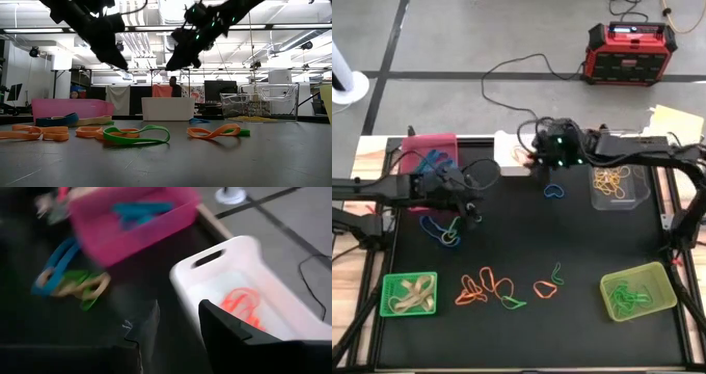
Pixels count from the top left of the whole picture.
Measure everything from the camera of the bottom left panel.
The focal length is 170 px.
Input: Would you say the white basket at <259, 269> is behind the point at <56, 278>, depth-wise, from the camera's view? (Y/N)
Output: N
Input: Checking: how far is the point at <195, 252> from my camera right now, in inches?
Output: Close to 13.9 in.
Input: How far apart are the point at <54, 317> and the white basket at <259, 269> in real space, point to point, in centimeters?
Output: Around 36.3 cm.
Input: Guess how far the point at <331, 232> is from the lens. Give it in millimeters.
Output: 1286 mm, roughly.
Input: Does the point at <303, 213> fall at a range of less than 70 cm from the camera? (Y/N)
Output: N
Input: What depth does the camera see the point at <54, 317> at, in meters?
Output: 0.310 m from the camera.
